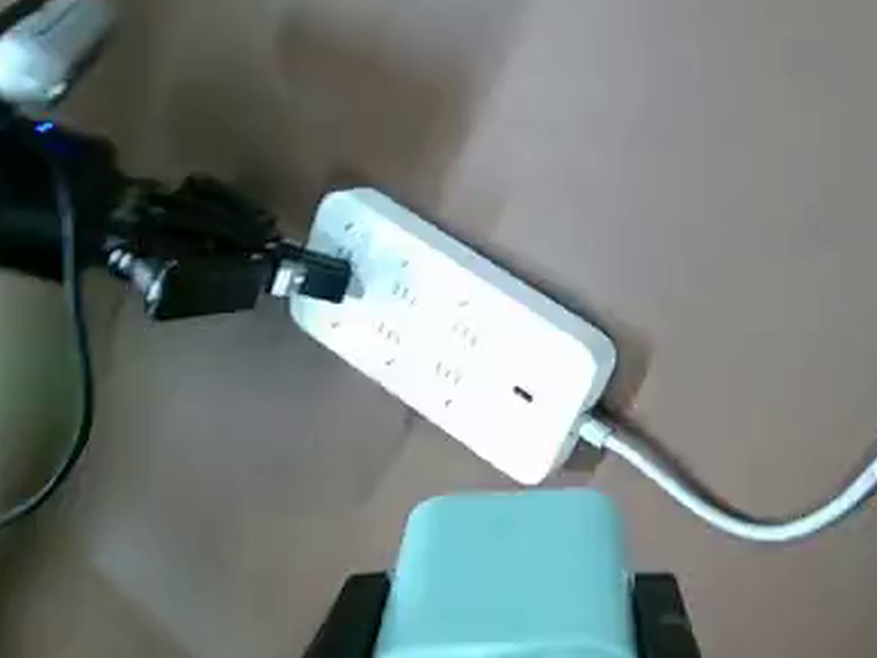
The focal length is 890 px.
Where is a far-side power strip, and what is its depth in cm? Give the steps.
Pixel: (501, 364)
Opposite edges: (400, 397), (488, 261)
Span in the image = sqrt((488 - 400)**2 + (397 - 261)**2) = 162 px
True span ~ 9.1 cm
Distance = focal length * true span / span in the image = 890 * 9.1 / 162 = 50.0 cm
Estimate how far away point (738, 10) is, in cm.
40.2
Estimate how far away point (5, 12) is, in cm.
36.2
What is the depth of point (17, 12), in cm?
36.4
